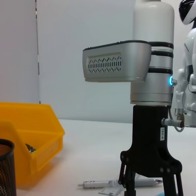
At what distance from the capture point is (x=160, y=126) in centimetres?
29.7

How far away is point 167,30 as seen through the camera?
11.83 inches

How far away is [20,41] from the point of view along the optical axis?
77.0 cm

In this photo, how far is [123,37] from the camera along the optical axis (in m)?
0.804

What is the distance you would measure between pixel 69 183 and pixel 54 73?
0.494 meters

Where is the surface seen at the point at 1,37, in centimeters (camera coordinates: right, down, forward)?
(-25.9, -16.2, 67.8)

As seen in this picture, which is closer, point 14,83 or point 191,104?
point 14,83

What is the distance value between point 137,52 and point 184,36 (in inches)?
93.60

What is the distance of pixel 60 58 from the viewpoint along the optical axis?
853mm

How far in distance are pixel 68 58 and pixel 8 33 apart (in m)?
0.213

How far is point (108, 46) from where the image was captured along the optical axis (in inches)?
11.51

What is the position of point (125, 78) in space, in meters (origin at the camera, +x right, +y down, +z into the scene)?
(0.031, -0.022, 0.281)

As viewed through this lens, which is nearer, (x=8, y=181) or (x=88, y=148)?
(x=8, y=181)

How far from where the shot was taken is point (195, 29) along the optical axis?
1.890m

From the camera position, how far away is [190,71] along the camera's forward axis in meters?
1.964

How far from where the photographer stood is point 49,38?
2.786 ft

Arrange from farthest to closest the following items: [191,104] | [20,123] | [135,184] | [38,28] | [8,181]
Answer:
[191,104] > [38,28] > [20,123] > [135,184] > [8,181]

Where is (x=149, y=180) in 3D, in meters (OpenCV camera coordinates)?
(0.089, 0.144, 0.434)

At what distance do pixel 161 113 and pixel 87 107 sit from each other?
578 millimetres

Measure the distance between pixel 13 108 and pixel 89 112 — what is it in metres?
0.355

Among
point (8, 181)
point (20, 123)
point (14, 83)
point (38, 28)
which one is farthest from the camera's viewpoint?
point (38, 28)

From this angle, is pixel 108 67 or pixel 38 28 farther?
pixel 38 28

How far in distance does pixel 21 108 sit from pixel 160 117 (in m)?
0.342
